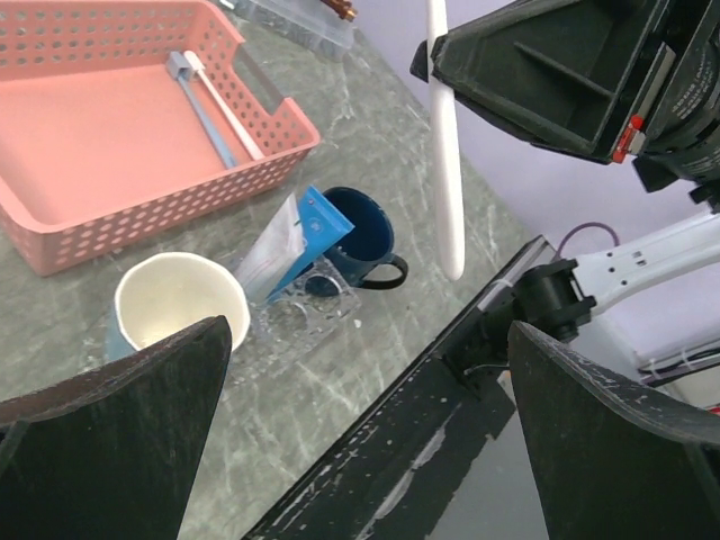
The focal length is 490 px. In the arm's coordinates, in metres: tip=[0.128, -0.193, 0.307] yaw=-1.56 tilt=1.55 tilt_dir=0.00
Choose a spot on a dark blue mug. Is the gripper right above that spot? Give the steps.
Dark blue mug: at (376, 233)
Where the gripper would land: (149, 506)
Offset right in the picture ≈ 0.134 m
Offset up in the picture ≈ 0.273 m
Picture right, in the arm's axes = (cos(yaw), sin(yaw)) = (cos(-1.56), sin(-1.56)) = (0.011, -1.000)
Picture up, in the arm's axes = (-sin(yaw), cos(yaw)) = (1.000, 0.011)
Move = offset right · picture right + offset up · picture up = 0.134 · (0.011, -1.000) + 0.273 · (1.000, 0.011) = (0.274, -0.131) m
Target = tip + move = (0.128, -0.193) + (0.274, -0.131) = (0.402, -0.324) m
Distance to move = √(0.274² + (-0.131)²) = 0.304 m
Lined up (within 0.02 m)? 0.304 ≥ 0.02, so no
